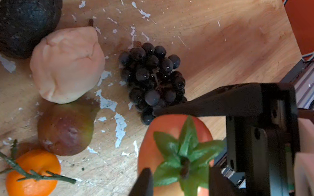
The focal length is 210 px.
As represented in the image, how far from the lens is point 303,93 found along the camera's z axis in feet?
1.855

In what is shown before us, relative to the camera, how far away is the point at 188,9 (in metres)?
0.353

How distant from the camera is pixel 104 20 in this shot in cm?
27.6

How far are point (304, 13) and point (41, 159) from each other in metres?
0.718

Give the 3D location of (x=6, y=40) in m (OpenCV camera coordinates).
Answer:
(-0.134, -0.050, 0.196)

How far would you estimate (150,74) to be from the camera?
27.0 centimetres

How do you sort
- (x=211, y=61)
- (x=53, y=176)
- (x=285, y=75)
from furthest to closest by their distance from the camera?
(x=285, y=75), (x=211, y=61), (x=53, y=176)

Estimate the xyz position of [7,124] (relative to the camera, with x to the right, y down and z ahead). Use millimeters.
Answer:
(-145, 21, 229)

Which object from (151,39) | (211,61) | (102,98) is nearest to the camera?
(102,98)

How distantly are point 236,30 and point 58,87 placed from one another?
1.182 ft

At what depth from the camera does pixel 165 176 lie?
4.60 inches

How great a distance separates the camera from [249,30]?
44.2cm

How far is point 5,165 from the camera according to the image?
23.0 cm

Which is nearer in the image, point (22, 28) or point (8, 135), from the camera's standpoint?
point (22, 28)

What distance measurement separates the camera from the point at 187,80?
346 millimetres

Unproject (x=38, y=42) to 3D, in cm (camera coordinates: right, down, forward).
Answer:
(-11.4, -5.2, 21.0)

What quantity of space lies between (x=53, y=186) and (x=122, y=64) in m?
0.136

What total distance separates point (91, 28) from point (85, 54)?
4.2 centimetres

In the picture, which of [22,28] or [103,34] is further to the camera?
[103,34]

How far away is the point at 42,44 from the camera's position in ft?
0.645

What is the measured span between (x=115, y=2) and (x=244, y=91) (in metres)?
0.218

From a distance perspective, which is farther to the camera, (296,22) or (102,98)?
(296,22)

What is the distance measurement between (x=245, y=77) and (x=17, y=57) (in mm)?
387
